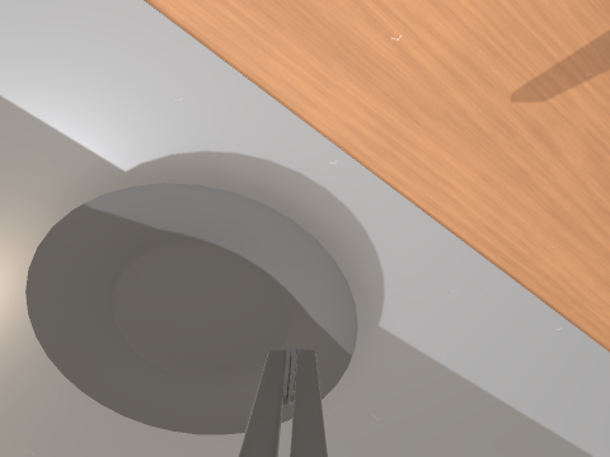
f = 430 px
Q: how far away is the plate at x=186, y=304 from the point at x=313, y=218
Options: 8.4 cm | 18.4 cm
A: 8.4 cm
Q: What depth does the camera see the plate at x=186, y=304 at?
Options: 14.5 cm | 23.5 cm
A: 23.5 cm
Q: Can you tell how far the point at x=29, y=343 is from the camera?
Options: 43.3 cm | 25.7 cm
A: 25.7 cm
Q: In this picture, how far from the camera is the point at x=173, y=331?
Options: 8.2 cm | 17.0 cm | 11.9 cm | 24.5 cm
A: 24.5 cm
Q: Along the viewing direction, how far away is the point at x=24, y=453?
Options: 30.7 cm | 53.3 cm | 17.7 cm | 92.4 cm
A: 30.7 cm
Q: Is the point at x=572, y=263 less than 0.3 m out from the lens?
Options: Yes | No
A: Yes
